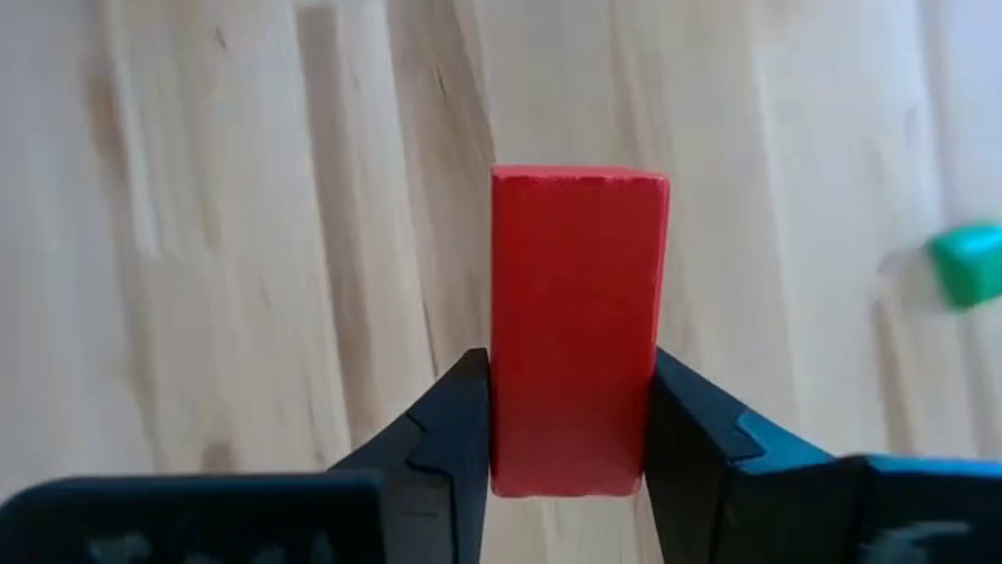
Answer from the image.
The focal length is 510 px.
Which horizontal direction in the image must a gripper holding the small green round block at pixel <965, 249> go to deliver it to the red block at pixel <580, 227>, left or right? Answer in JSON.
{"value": "left"}

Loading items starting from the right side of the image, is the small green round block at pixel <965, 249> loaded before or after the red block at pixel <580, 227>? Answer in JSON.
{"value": "before"}

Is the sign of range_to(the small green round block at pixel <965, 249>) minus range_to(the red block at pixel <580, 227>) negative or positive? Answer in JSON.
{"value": "positive"}

